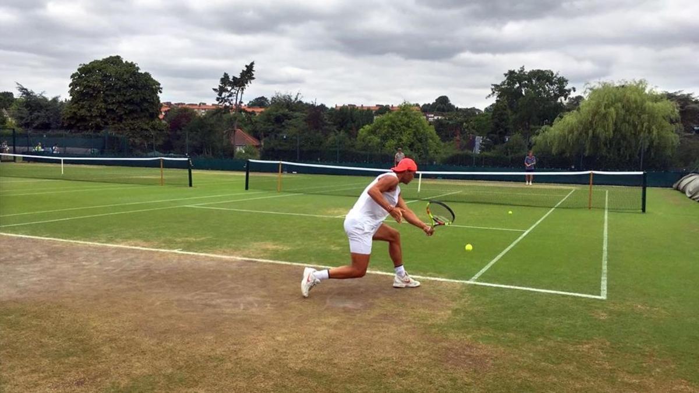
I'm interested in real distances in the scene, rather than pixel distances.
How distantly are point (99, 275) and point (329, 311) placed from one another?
3.41m

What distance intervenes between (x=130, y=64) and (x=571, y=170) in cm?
4927

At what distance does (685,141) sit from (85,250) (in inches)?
1560

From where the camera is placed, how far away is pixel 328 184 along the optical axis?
28375mm

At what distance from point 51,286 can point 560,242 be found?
28.2 feet

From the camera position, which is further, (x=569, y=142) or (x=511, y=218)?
(x=569, y=142)

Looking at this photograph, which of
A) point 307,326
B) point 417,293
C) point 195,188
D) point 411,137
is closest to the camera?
point 307,326

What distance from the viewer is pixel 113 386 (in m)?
4.02

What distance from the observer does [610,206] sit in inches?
742

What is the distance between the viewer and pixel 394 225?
1327 cm

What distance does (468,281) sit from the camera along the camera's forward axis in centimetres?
740

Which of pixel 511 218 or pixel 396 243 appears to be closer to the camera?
pixel 396 243

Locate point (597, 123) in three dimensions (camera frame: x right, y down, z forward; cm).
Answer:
(1624, -480, 3675)

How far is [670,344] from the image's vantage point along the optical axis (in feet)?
16.6

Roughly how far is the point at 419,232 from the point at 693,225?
24.1 feet

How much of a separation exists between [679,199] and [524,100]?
5228cm

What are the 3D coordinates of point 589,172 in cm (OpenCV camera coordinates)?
(771, -77, 1805)

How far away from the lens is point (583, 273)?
798cm

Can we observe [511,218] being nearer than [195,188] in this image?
Yes

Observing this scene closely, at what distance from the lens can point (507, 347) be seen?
4926mm

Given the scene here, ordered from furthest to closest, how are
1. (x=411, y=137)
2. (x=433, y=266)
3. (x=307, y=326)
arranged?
1. (x=411, y=137)
2. (x=433, y=266)
3. (x=307, y=326)

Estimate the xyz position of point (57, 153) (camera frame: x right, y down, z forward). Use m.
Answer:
(-22.90, -3.33, 44.06)

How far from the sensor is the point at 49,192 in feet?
64.6
